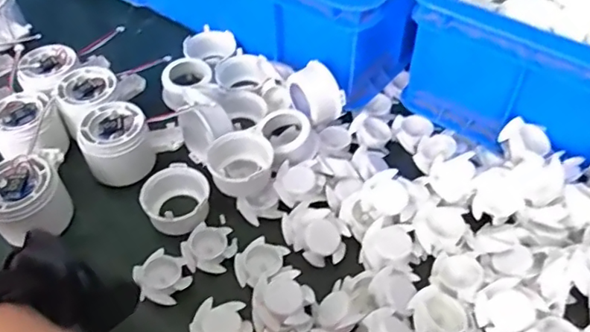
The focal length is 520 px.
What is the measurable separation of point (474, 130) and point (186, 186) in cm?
25.0

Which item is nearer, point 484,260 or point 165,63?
point 484,260

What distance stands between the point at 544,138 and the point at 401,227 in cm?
13.3

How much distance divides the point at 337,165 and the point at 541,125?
0.16m

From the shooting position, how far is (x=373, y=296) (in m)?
0.36

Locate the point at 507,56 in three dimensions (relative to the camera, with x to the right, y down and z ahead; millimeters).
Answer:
(156, -81, 397)

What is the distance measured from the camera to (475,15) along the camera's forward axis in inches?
15.87

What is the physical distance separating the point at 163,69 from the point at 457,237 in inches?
12.18

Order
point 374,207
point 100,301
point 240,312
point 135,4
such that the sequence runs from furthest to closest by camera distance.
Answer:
point 135,4 > point 374,207 > point 240,312 > point 100,301

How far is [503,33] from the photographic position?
1.290 feet

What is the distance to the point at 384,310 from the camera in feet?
1.13

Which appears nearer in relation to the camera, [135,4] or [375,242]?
[375,242]

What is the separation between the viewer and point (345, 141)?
46.5cm

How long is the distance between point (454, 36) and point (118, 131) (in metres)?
0.28

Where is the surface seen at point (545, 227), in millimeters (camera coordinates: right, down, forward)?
(180, 44, 394)

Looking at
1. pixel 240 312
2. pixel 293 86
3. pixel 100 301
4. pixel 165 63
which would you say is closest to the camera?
pixel 100 301

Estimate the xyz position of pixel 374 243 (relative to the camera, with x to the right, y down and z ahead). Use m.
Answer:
(0.056, 0.056, 0.382)

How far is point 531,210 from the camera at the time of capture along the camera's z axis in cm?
39.7

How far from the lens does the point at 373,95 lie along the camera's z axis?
19.88 inches

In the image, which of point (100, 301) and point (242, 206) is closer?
point (100, 301)

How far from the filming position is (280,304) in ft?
1.15

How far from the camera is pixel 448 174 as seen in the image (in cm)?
41.8

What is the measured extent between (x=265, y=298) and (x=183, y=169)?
13.3 centimetres
